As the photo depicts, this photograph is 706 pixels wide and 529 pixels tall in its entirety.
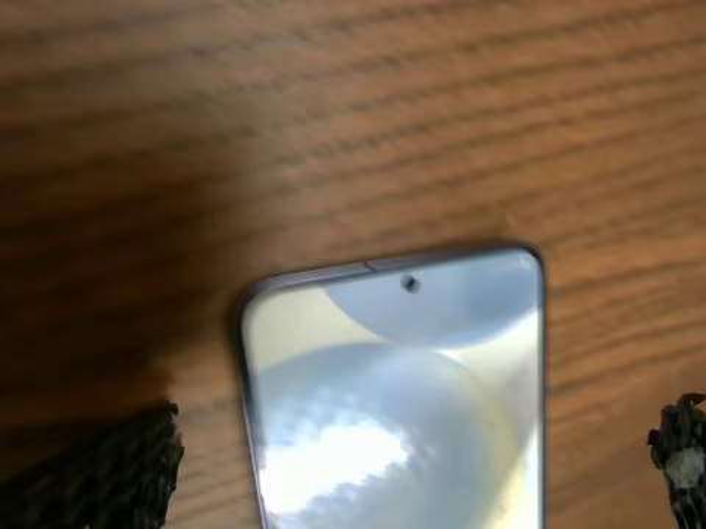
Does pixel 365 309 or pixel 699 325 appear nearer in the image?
pixel 365 309

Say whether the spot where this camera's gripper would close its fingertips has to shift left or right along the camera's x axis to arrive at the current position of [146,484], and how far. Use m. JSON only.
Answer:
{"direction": "left", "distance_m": 0.045}

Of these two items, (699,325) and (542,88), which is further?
(699,325)

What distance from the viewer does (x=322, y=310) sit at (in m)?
0.105

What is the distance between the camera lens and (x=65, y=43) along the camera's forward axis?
0.085m

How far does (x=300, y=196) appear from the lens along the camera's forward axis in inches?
4.04

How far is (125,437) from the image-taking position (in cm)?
8.2

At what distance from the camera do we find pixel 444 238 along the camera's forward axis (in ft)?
0.379

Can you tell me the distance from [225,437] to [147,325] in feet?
0.097

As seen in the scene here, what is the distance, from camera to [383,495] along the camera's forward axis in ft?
0.386

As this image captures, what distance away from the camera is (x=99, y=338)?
0.312 feet

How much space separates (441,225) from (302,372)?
0.155ft

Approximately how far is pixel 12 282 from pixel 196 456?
0.048 meters

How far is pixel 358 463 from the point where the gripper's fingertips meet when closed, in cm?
2.5

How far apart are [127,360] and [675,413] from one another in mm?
105

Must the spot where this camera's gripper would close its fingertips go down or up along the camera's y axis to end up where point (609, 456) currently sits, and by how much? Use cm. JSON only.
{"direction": "down", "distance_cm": 3.0}

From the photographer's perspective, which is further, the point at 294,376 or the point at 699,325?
the point at 699,325

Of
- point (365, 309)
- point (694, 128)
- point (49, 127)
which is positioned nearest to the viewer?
point (49, 127)

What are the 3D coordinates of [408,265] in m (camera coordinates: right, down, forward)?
(0.013, 0.000, 0.112)

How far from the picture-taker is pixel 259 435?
0.346 feet

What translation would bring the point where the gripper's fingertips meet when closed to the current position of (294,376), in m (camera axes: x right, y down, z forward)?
(-0.021, -0.009, 0.010)

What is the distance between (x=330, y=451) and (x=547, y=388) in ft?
0.222

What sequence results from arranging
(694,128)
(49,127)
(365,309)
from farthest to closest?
(694,128) > (365,309) > (49,127)

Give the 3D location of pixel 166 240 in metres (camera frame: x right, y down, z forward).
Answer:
(-0.035, -0.005, 0.096)

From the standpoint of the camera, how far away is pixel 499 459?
12.9 cm

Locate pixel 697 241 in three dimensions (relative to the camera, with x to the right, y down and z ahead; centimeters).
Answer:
(11.5, -0.8, 14.7)

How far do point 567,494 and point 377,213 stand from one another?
11.3 cm
